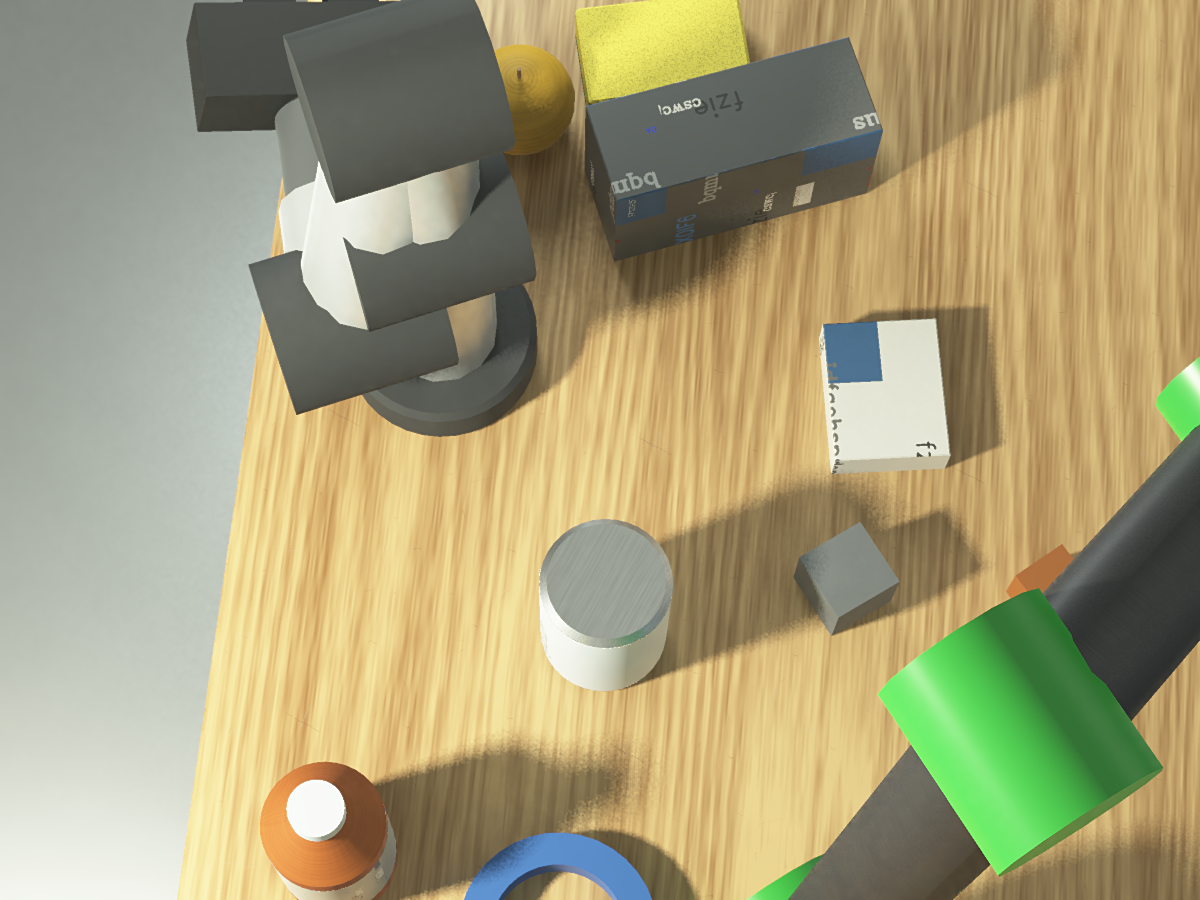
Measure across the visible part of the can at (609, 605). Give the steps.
Actual size ≈ 7.1 cm
Edges: (540, 605), (670, 605)
Size in pixels = 670 - 540 = 130 px
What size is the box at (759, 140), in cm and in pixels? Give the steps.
Actual size ≈ 17.9 cm
Edges: (590, 186), (875, 109)
Size in pixels = √((875 - 590)² + (186 - 109)²) = 295 px
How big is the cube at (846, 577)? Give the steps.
Actual size ≈ 5.0 cm
Edges: (810, 601), (881, 555)
Size in pixels = √((881 - 810)² + (601 - 555)²) = 85 px
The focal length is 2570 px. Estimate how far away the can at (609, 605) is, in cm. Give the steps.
Depth = focal length · actual size / size in pixels = 2570 · 7.1 / 130 = 140.4 cm
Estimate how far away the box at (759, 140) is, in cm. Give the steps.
Depth = focal length · actual size / size in pixels = 2570 · 17.9 / 295 = 155.9 cm
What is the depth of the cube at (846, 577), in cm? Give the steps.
Depth = focal length · actual size / size in pixels = 2570 · 5.0 / 85 = 151.2 cm
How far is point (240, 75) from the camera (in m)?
1.458
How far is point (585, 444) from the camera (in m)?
1.557
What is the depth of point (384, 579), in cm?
152.8
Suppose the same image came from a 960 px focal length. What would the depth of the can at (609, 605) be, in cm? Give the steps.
Depth = focal length · actual size / size in pixels = 960 · 7.1 / 130 = 52.4 cm
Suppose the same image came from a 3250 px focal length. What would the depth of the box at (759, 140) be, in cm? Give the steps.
Depth = focal length · actual size / size in pixels = 3250 · 17.9 / 295 = 197.2 cm
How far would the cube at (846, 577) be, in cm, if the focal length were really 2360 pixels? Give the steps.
Depth = focal length · actual size / size in pixels = 2360 · 5.0 / 85 = 138.8 cm
